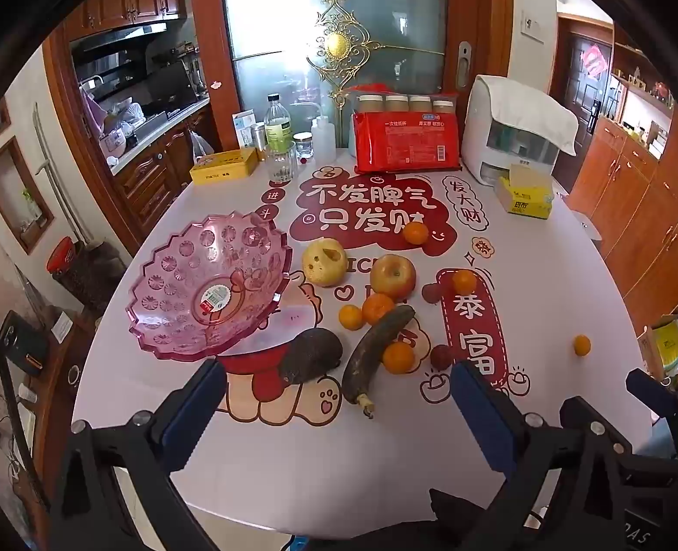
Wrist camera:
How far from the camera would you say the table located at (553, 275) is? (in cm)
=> Close to 41.2 cm.
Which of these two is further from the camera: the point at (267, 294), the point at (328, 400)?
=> My answer is the point at (267, 294).
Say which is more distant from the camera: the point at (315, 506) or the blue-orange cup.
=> There isn't a blue-orange cup in this view.
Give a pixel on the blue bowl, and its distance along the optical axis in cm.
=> I can't answer that: there isn't a blue bowl in the photo.
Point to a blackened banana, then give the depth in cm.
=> (374, 352), 30.9 cm
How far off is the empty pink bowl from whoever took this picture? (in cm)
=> Somewhere near 41.0 cm.
